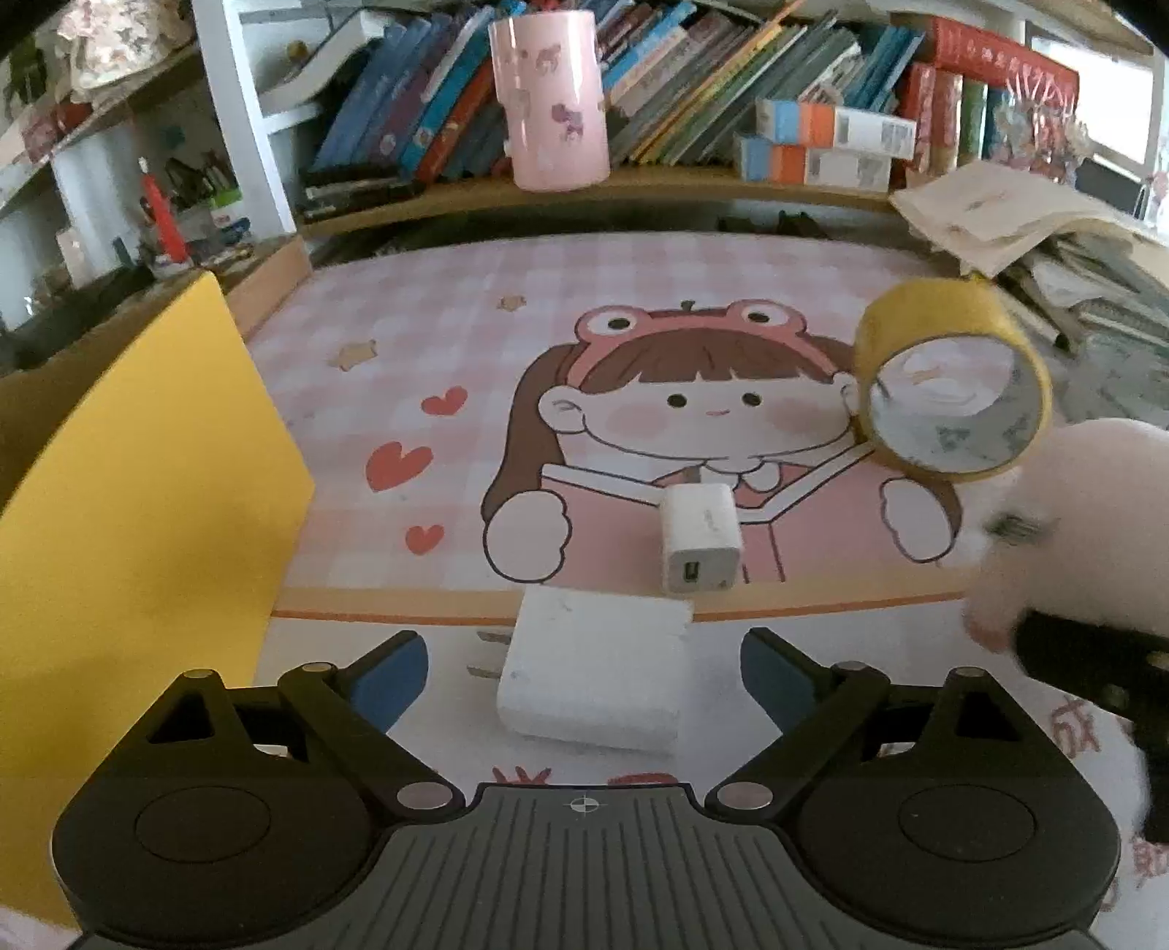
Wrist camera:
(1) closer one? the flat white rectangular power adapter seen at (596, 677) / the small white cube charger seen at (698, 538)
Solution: The flat white rectangular power adapter.
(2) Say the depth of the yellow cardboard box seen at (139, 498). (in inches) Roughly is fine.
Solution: 5in.
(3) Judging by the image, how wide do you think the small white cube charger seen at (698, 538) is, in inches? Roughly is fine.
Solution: 1in.
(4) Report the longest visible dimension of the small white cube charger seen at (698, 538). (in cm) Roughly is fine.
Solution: 4cm.
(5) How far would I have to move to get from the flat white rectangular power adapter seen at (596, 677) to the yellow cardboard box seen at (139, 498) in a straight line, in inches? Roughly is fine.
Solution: 6in.
